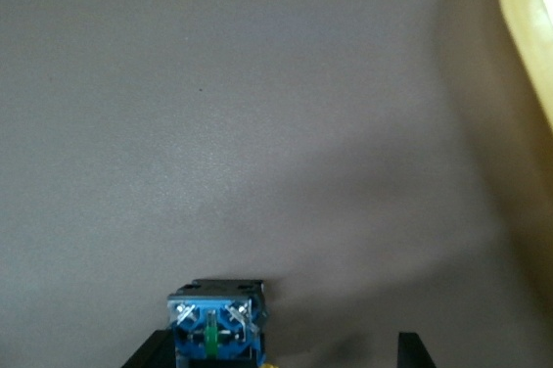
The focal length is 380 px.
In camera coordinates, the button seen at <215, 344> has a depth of 5.8 inches.
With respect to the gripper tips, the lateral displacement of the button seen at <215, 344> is 1.1 inches to the left.
